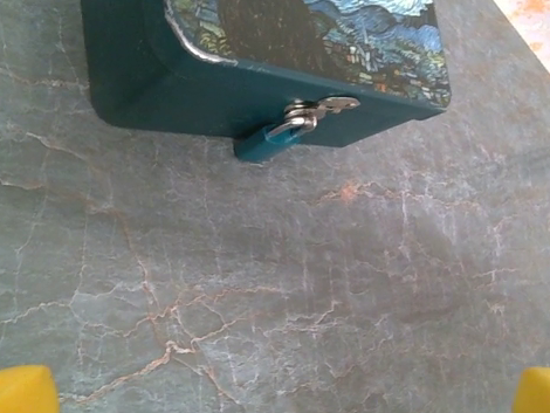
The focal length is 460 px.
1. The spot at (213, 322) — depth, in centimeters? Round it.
Approximately 21 cm
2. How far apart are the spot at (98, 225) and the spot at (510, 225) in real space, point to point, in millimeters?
Approximately 403 mm
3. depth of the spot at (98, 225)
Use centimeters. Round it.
Approximately 19 cm
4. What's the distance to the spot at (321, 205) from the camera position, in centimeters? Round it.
Approximately 28 cm
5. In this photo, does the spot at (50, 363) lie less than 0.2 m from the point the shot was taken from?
Yes
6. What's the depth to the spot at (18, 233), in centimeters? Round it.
Approximately 17 cm
